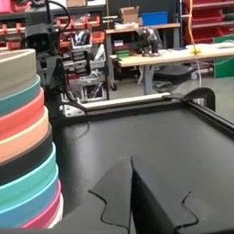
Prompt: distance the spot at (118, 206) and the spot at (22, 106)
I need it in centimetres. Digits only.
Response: 17

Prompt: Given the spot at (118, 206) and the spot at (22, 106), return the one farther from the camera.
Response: spot at (22, 106)

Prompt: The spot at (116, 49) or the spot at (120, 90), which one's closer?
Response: spot at (116, 49)

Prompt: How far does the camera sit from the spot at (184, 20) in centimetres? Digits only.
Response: 467

